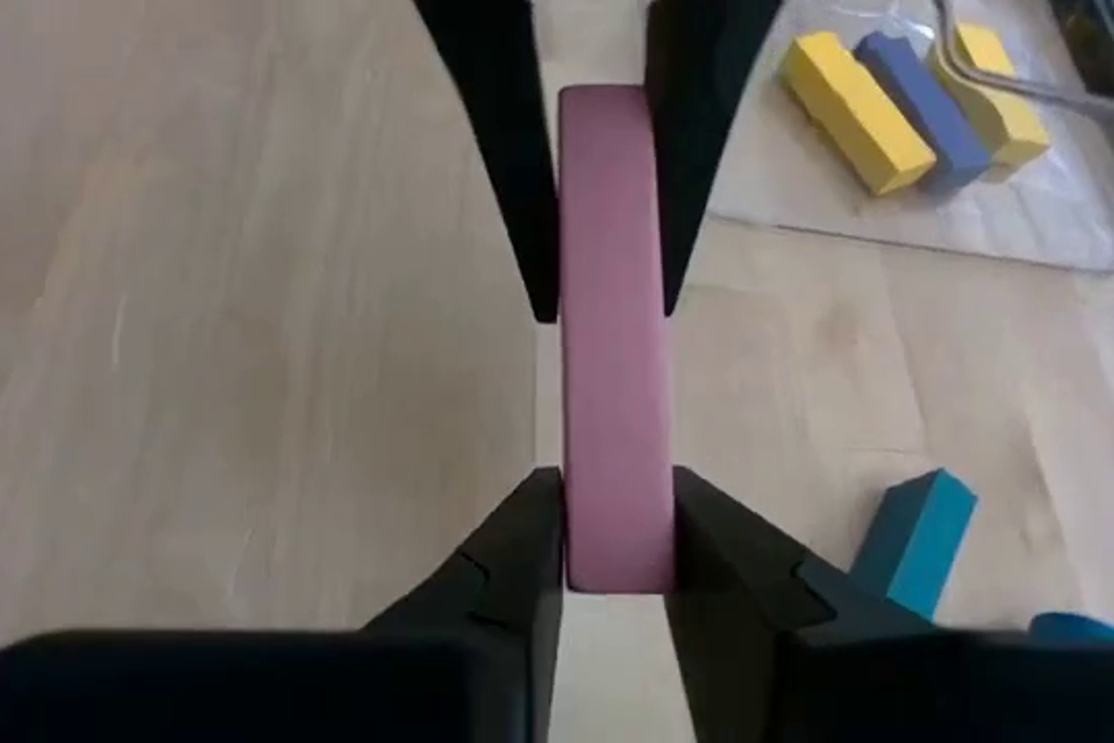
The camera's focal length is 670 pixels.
Suppose a calibration error shifted a marker from the pink bar located at (x=611, y=289) to the yellow block located at (x=836, y=89). In which direction is the shift, right or left?
Answer: right
Which of the two gets the smaller horizontal pixel coordinate, the yellow block located at (x=836, y=89) or the pink bar located at (x=611, y=289)?
Answer: the pink bar
If an editor dragged the two together until they overlapped, respecting occlusion by depth, which of the yellow block located at (x=836, y=89) or the pink bar located at (x=611, y=289) would stay fully visible?
Answer: the pink bar
If the photo is cropped starting at the upper edge, would the pink bar located at (x=611, y=289) be removed before the yellow block located at (x=836, y=89)?
Answer: no
